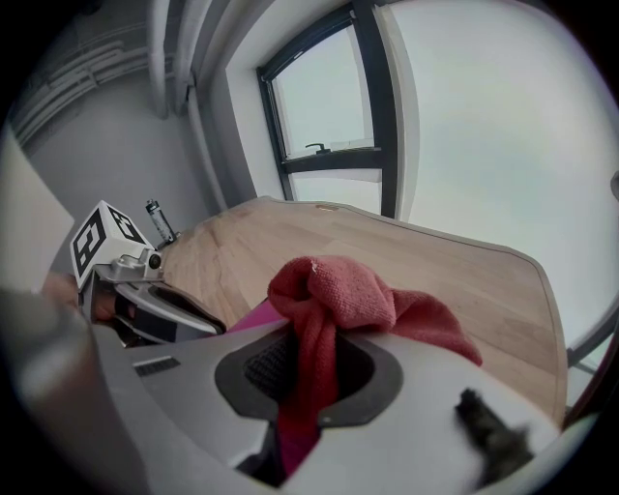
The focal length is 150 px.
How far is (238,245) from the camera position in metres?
0.42

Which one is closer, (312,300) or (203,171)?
(312,300)

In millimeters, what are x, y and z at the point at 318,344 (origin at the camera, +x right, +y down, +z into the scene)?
(4, 56, 74)

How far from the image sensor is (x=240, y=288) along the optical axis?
0.27 metres

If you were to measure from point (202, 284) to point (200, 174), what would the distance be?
171.7cm

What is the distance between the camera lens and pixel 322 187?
105.6 centimetres

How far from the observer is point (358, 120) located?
0.62 m

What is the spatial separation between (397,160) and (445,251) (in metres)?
0.49

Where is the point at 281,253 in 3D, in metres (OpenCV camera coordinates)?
(-0.069, 0.017, 0.339)

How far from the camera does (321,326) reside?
7.8 cm

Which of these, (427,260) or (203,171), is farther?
(203,171)

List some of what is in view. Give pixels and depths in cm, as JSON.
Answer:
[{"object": "red cloth", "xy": [334, 301], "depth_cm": 7.5}]

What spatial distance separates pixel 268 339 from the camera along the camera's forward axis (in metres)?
0.07

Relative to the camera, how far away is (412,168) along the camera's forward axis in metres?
0.57

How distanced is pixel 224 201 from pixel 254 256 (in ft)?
4.96

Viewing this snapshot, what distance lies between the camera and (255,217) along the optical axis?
2.033 feet

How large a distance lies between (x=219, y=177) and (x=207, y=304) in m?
1.63

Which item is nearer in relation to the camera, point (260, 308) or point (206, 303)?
point (260, 308)
